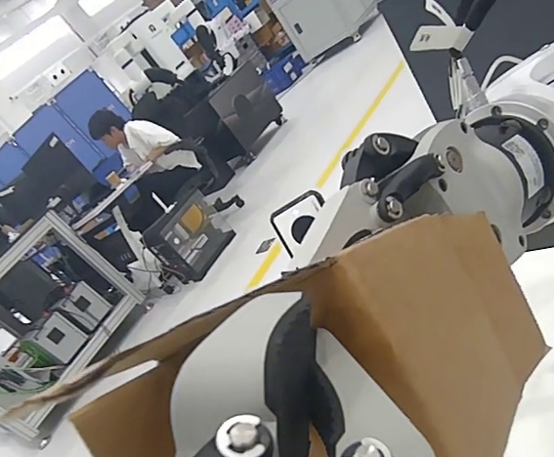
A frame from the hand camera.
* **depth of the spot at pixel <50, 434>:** 265.6 centimetres
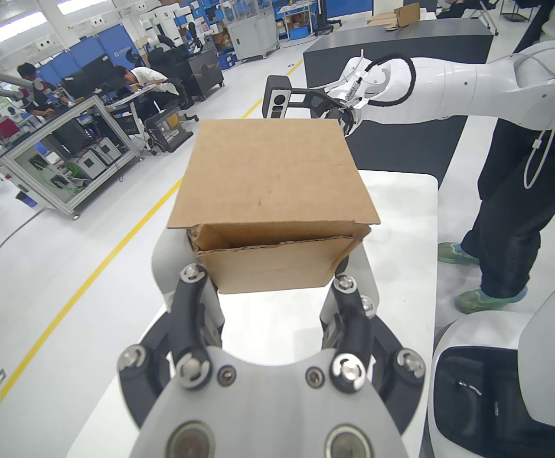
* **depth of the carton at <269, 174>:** 9.4 centimetres
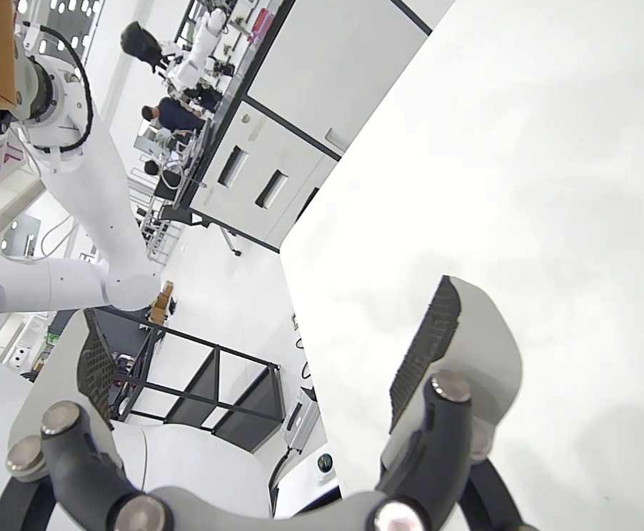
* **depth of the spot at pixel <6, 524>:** 5.8 centimetres
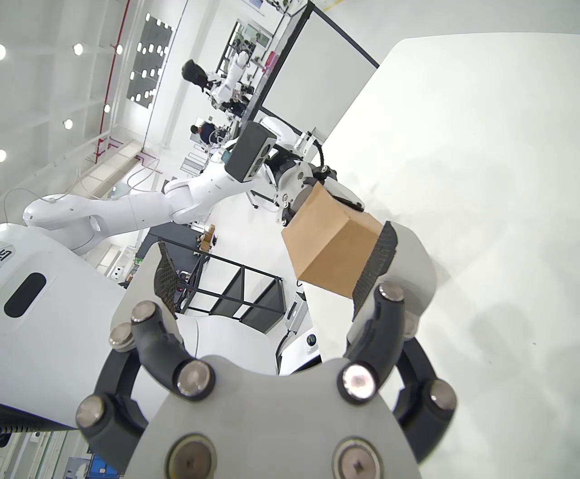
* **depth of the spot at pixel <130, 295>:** 8.3 centimetres
